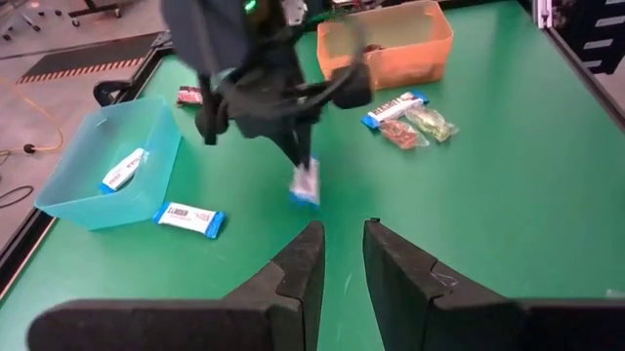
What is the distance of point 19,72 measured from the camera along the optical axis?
309.4 centimetres

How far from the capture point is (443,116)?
414mm

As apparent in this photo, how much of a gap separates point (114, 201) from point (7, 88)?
377.2 cm

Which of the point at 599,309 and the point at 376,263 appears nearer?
the point at 599,309

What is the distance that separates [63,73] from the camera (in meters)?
2.882

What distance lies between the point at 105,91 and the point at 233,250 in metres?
0.467

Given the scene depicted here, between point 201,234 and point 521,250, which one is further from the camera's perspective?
point 201,234

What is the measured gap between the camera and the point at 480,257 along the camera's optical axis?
0.957 feet

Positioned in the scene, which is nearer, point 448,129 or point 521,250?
point 521,250

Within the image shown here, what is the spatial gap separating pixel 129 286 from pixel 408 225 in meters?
0.312

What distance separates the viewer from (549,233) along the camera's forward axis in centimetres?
29.3

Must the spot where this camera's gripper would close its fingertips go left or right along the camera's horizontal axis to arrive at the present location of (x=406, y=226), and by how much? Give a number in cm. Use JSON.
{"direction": "right", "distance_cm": 8.4}

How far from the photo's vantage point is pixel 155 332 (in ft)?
0.118

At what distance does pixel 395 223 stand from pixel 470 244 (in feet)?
0.240

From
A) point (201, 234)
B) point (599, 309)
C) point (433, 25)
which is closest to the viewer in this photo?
point (599, 309)

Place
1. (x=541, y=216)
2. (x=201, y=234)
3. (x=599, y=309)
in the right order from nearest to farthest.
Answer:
(x=599, y=309)
(x=541, y=216)
(x=201, y=234)

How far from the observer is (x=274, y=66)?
277 mm

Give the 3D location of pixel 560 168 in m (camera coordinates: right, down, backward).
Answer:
(0.261, -0.011, -0.334)

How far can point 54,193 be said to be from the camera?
387 mm

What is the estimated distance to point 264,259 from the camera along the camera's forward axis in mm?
336

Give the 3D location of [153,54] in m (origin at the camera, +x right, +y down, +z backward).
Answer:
(-0.349, -0.270, -0.678)

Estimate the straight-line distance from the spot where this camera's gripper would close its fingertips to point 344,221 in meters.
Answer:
0.238

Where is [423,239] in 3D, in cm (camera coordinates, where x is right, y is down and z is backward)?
(10.8, 6.1, -31.5)

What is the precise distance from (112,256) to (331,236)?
0.266m

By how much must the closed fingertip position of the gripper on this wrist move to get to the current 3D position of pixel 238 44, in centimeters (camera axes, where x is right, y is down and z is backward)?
(-6.3, -11.3, -10.9)

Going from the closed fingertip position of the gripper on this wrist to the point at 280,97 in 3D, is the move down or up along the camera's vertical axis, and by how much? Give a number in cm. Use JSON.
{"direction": "up", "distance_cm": 8.4}

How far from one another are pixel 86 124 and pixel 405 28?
51.5 cm
